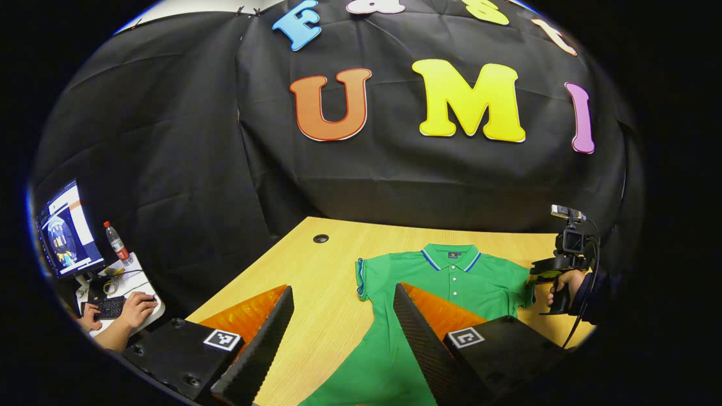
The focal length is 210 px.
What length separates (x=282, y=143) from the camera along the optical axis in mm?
741

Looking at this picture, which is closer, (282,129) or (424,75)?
(424,75)

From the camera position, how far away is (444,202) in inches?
25.85

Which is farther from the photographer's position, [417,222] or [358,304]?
[417,222]

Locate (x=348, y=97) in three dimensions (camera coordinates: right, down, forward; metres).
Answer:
(-0.036, -0.417, 0.638)

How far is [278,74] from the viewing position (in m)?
0.659

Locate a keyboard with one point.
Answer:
(108,306)

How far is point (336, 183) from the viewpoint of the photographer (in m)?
0.745

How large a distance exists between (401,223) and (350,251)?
237 millimetres

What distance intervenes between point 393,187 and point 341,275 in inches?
14.28

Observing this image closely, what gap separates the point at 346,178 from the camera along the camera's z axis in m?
0.723

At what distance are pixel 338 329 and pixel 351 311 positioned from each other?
5.7cm

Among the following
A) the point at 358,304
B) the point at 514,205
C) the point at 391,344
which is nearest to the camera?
the point at 391,344

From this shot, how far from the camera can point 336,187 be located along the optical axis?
0.751 m

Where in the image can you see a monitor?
[67,231]

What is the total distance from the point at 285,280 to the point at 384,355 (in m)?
0.337

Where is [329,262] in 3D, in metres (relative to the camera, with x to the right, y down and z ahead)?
(-0.089, 0.194, 0.569)

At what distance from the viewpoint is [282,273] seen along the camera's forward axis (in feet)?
1.705

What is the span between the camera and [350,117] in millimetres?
656
